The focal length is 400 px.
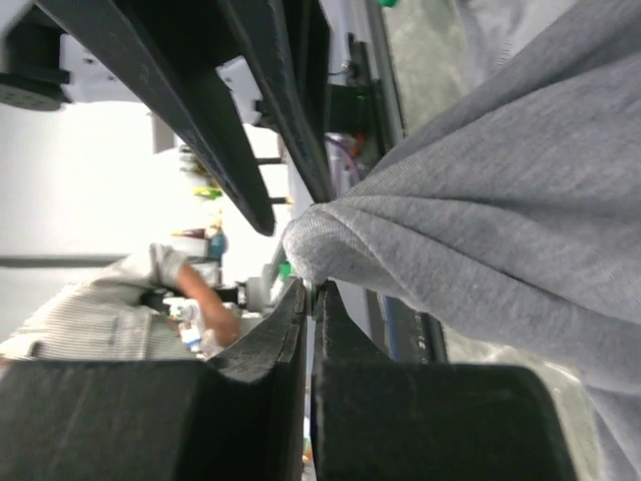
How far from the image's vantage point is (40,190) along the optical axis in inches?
99.53

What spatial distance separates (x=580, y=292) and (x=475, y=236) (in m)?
0.031

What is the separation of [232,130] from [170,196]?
279.4 cm

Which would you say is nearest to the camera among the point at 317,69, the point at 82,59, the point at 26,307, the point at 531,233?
the point at 531,233

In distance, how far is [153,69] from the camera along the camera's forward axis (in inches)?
4.35

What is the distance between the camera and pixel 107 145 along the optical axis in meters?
2.688

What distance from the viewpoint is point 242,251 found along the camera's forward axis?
90.89 inches

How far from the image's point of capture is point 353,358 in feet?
0.252

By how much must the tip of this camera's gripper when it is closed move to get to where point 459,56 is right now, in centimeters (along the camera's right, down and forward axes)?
(11.6, -17.2, 18.2)

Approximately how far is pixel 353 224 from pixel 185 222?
276.9 centimetres

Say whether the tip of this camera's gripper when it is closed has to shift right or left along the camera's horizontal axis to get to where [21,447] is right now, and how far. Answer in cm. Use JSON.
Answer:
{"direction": "left", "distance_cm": 1.8}

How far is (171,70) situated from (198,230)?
2706 mm

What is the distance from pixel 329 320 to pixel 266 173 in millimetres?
1434

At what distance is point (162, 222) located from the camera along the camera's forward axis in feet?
8.754

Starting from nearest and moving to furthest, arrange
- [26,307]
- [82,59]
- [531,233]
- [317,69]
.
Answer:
[531,233] < [317,69] < [82,59] < [26,307]

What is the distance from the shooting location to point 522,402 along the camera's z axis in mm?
31

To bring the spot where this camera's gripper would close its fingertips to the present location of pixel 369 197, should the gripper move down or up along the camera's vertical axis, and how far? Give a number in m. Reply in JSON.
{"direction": "up", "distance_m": 0.031}

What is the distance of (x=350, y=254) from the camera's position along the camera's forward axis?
124 millimetres

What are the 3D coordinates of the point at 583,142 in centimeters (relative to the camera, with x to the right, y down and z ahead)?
(7.2, -2.7, 11.0)

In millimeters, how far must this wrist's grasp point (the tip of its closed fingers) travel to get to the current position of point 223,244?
2480

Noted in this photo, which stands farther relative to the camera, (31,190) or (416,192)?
(31,190)

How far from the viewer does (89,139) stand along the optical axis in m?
2.667

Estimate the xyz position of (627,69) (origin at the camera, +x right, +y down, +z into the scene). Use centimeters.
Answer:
(9.0, -5.1, 11.7)

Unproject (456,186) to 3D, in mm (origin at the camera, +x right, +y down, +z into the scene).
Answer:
(37, -15, 113)

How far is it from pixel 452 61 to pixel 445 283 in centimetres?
29.4

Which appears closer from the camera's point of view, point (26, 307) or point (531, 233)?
point (531, 233)

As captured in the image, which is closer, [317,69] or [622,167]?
[622,167]
